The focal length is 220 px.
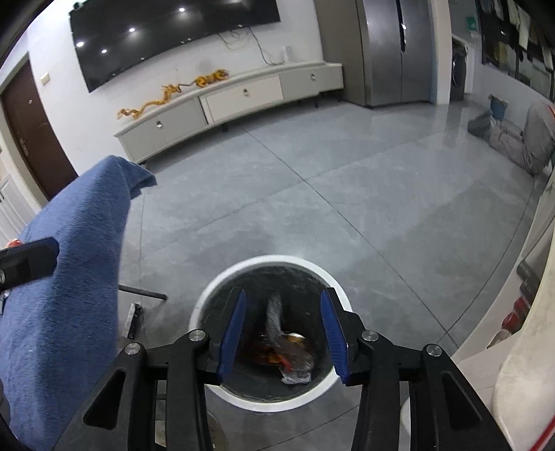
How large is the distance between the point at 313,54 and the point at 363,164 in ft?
4.605

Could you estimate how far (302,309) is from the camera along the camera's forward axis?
39.7 cm

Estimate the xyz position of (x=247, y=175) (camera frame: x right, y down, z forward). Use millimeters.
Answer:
(-144, -242, 1051)

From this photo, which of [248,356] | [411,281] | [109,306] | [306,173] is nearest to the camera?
[109,306]

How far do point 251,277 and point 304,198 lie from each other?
54.0cm

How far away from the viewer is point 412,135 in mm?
1125

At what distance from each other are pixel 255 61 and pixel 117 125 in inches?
47.58

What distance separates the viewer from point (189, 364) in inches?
2.38

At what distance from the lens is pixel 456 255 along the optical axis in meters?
0.544

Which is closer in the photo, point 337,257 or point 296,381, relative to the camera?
point 296,381

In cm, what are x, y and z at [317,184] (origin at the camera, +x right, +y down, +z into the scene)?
(16.6, -16.9, 90.1)

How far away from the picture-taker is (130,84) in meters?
1.126

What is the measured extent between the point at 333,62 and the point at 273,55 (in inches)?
20.80

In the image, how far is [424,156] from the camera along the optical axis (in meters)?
0.945

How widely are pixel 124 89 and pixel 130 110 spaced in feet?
0.734

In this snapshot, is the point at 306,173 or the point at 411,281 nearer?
the point at 411,281

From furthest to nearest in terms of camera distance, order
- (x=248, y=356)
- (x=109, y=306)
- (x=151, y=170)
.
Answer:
(x=151, y=170), (x=248, y=356), (x=109, y=306)

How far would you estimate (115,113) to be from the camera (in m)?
1.202

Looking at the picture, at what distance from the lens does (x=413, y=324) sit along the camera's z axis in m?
0.450

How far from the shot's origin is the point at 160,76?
1.205m

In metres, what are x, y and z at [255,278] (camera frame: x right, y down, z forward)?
(-0.037, 0.091, 0.374)

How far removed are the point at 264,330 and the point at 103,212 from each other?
0.385 meters

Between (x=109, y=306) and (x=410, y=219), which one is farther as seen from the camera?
(x=410, y=219)
